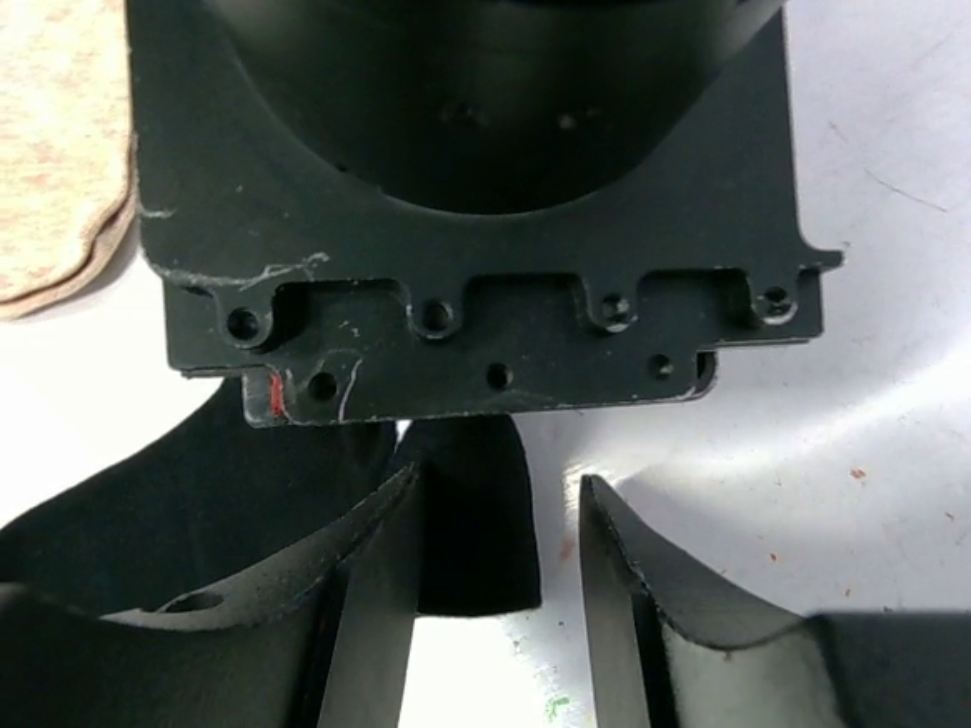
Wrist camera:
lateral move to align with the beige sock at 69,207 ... 15 centimetres to the left
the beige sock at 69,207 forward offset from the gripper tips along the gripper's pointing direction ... 11 centimetres
